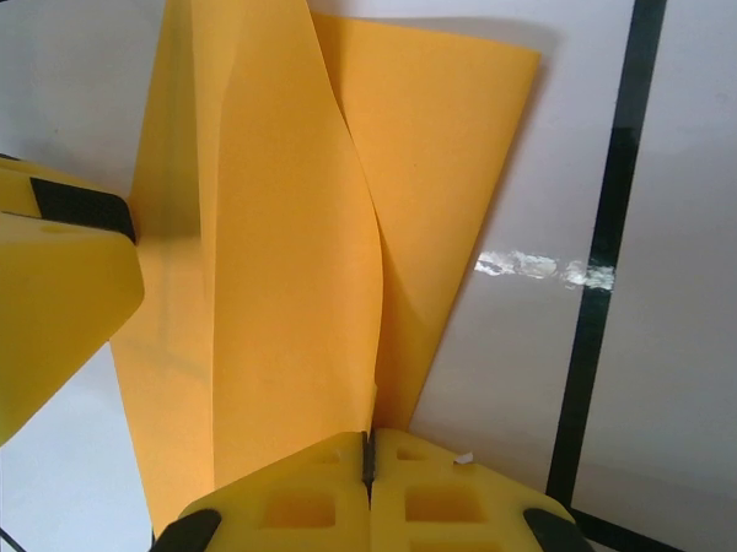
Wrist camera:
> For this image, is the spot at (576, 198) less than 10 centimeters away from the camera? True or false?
true
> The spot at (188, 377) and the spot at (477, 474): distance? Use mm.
The vector from the spot at (188, 377) to the spot at (477, 474) has a length of 80 millimeters.
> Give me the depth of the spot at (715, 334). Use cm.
In this image, the depth of the spot at (715, 334) is roughly 7 centimeters.
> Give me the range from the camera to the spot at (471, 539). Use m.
The spot at (471, 539) lies at roughly 0.06 meters from the camera.
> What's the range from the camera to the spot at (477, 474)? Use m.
The spot at (477, 474) has a depth from the camera of 0.07 meters.
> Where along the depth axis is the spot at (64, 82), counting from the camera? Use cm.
The spot at (64, 82) appears at a camera distance of 14 centimeters.
